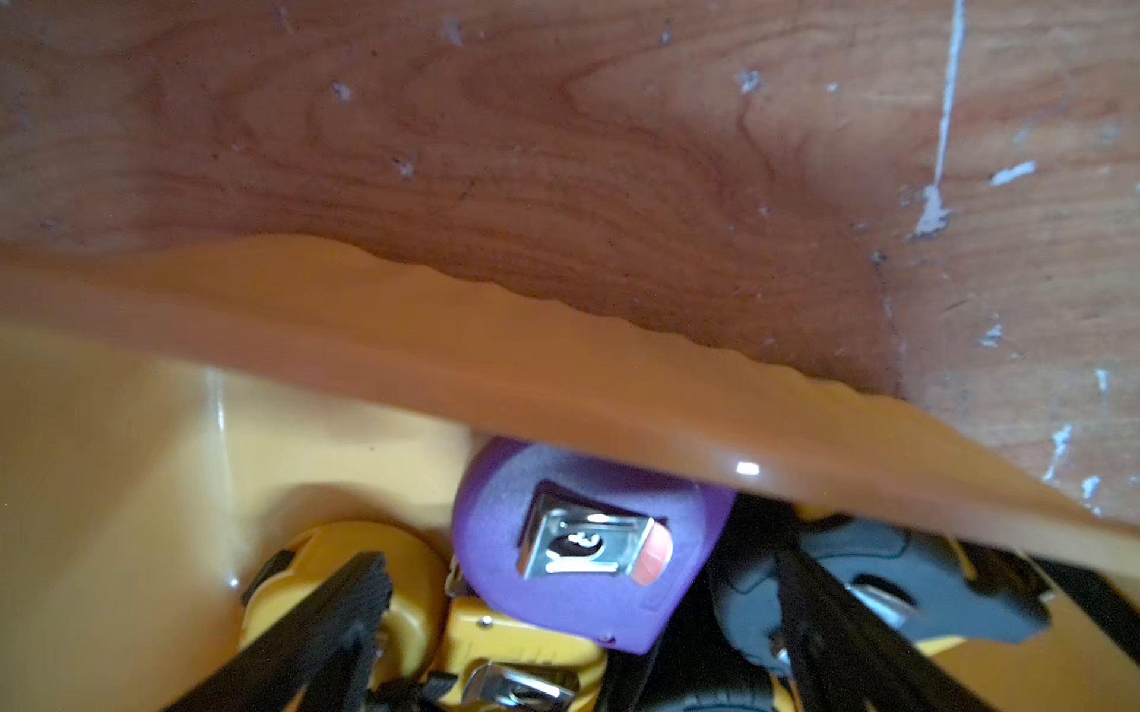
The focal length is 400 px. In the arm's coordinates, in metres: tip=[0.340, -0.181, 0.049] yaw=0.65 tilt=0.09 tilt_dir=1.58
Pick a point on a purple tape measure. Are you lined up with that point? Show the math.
Purple tape measure: at (560, 523)
Where the gripper would land: (573, 573)
Gap right in the picture ~ -0.002 m
Gap up in the picture ~ 0.018 m
Picture right, in the arm's axes = (cos(yaw), sin(yaw)) = (cos(0.65), sin(0.65)) = (0.796, 0.605)
Picture up, in the arm's axes = (-sin(yaw), cos(yaw)) = (-0.605, 0.796)
Move = gap right * picture right + gap up * picture up = -0.002 * (0.796, 0.605) + 0.018 * (-0.605, 0.796) = (-0.012, 0.013) m
Goal = tip + move = (0.340, -0.181) + (-0.012, 0.013) = (0.328, -0.168) m
Distance to move = sqrt((-0.012)**2 + 0.013**2) = 0.018 m
Lined up (within 0.02 m)? 0.018 < 0.02, so yes
